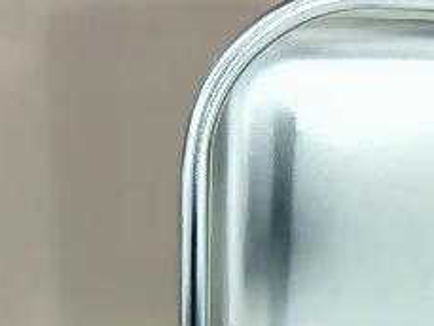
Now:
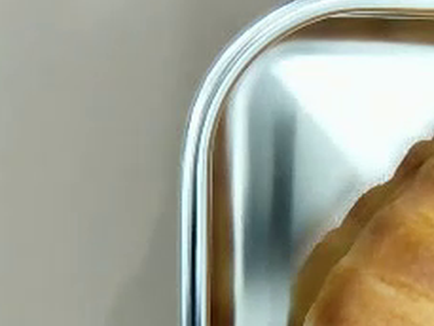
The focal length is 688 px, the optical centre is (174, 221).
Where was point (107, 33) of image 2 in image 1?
[81, 33]
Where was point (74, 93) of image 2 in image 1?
[65, 69]
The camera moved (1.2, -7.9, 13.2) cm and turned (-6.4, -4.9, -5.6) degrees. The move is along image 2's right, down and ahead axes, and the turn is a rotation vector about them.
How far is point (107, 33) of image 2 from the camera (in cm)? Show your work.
Same point in image 1: (81, 33)
Lens distortion: too large to triangulate
Estimated depth ≈ 18.6 cm
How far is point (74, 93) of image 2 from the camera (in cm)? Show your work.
Same point in image 1: (65, 69)
Lens distortion: small
Corrected for the turn = (65, 69) rotated by (6.4, 4.9, 5.6) degrees = (142, -20)
Disparity in y = -20 - 93 = -113 px
Pixels from centre = -20 - 221 = -241 px
Depth = (focal length · move down - pixels from centre · move ahead) / disparity = (688 · (-7.9) - (-241) · 13.2) / (-113) = (-5435.2 - (-3181.2)) / (-113) = -2254 / (-113) = 19.9 cm
